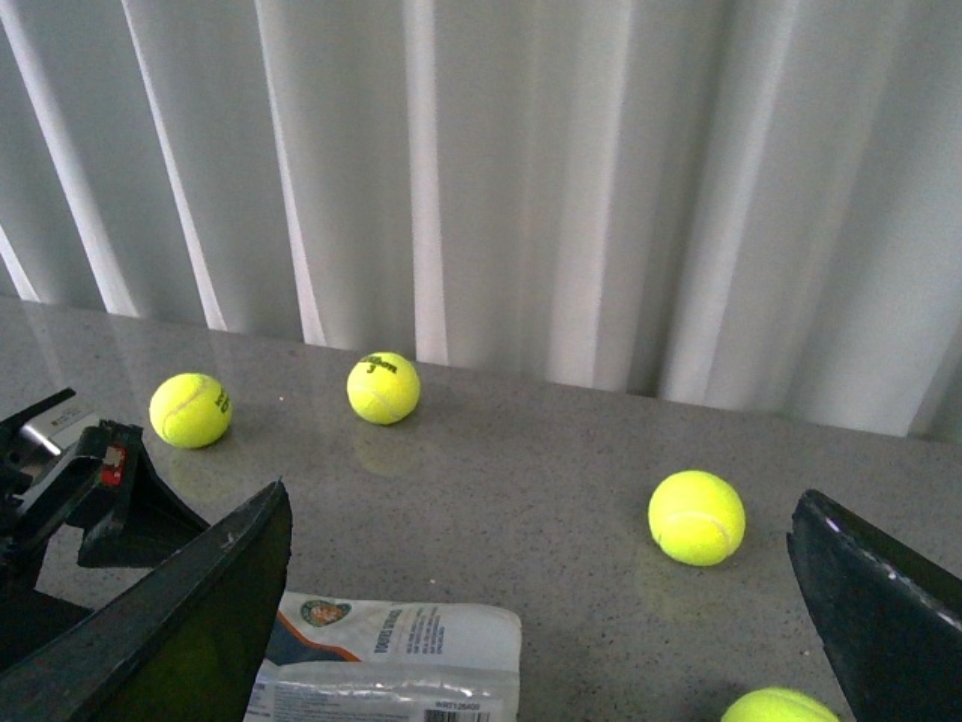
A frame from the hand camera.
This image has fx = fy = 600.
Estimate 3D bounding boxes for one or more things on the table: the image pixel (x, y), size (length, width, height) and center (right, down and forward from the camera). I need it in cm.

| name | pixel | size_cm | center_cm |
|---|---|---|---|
| yellow tennis ball | [696, 518] | [6.4, 4.3, 6.3] | [15.4, 12.3, 43.6] |

